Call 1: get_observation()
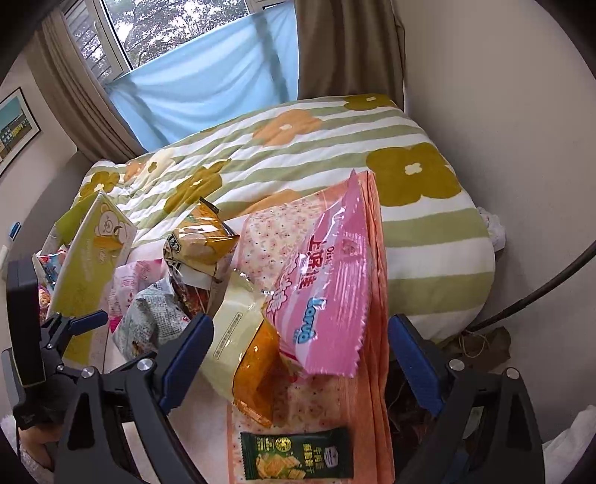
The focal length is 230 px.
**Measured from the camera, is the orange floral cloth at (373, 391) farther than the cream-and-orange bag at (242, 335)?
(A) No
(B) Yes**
(A) No

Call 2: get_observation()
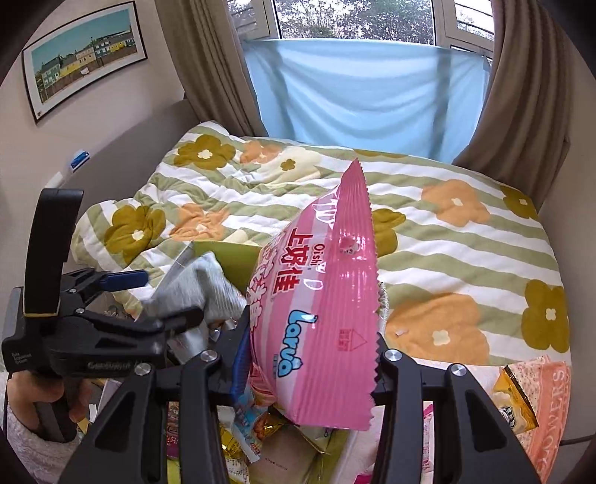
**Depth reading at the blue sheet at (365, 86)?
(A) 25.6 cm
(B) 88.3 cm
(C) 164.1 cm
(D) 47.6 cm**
(B) 88.3 cm

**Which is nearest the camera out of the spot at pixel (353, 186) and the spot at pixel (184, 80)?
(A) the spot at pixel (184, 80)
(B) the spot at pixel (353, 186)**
(B) the spot at pixel (353, 186)

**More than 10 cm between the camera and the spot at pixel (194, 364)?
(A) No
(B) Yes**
(A) No

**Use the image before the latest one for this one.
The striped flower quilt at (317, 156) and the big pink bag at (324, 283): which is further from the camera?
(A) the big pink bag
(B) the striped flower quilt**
(B) the striped flower quilt

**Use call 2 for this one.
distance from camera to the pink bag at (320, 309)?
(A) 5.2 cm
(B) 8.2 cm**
(B) 8.2 cm

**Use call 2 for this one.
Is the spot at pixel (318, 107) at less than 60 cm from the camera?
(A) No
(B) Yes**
(A) No

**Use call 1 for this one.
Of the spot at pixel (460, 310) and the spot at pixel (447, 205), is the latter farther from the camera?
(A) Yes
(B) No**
(A) Yes

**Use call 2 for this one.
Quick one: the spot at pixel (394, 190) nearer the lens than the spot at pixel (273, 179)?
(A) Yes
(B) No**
(A) Yes

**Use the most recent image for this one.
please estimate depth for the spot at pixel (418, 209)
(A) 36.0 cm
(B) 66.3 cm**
(B) 66.3 cm

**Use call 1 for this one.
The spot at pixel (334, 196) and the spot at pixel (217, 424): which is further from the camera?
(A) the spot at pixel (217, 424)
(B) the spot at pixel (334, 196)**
(B) the spot at pixel (334, 196)

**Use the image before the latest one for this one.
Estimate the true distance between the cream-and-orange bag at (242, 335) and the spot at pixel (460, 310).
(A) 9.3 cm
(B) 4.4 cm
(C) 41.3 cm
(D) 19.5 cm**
(C) 41.3 cm

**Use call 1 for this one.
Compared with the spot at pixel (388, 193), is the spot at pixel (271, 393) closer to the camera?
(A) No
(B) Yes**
(B) Yes

